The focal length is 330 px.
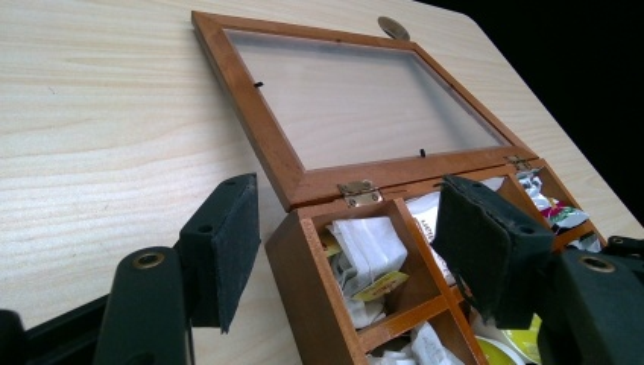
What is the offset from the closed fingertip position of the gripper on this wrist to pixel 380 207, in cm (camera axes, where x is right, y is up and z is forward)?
(2.3, -0.8, 7.3)

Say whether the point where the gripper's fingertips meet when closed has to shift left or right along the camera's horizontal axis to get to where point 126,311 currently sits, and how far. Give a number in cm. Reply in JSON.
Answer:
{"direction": "left", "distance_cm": 4.3}

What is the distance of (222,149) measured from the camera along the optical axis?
0.712 feet

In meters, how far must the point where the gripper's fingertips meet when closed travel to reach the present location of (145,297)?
0.070

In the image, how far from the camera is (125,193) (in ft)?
0.579

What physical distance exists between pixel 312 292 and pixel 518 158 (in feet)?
0.741

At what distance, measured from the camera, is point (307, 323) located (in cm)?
15.9

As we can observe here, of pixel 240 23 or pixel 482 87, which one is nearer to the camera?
pixel 240 23

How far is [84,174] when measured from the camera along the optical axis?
0.172 m

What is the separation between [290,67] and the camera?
269 mm

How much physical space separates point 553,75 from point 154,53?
815mm

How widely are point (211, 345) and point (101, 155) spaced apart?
119 mm

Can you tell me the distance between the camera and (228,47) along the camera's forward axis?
236 mm

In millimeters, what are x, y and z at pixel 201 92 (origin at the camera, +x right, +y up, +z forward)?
(-85, 64, 235)

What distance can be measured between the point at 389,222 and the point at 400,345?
0.063 metres

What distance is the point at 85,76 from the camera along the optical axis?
7.93 inches

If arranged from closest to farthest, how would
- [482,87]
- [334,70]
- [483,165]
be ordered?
[483,165], [334,70], [482,87]

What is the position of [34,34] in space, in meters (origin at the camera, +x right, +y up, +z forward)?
(-0.176, 0.091, 0.201)

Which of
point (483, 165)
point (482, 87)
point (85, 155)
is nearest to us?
point (85, 155)

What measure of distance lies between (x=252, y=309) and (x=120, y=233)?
3.07 inches

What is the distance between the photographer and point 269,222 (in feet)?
0.671

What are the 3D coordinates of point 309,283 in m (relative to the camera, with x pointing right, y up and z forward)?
(-0.005, -0.047, 0.153)

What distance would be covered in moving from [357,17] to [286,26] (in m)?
0.144

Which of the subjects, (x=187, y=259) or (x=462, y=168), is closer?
(x=187, y=259)

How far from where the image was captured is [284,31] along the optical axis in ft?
0.947

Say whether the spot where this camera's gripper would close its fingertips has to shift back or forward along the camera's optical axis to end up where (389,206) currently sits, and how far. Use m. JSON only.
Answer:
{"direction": "forward", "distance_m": 0.076}

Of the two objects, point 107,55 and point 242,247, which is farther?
point 107,55
